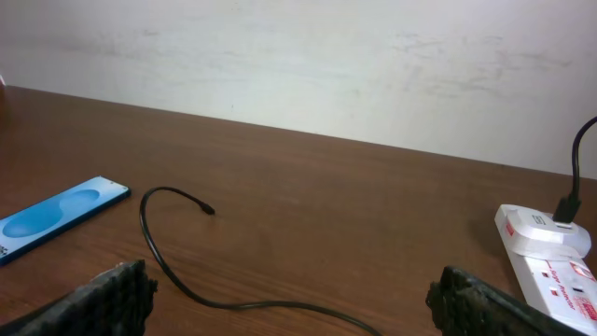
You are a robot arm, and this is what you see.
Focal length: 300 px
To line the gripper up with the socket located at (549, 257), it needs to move 26.0 centimetres right.
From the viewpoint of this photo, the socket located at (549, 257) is 30.7 centimetres away.
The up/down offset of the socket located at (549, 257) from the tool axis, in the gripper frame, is 14.1 centimetres down.
